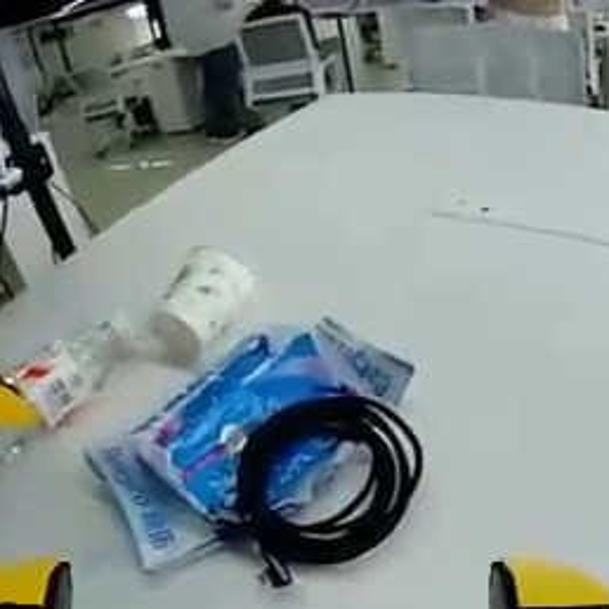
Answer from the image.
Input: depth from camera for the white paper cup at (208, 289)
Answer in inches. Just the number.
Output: 16.2
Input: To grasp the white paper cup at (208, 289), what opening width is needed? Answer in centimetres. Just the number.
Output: 5.8
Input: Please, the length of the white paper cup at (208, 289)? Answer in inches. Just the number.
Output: 3.9
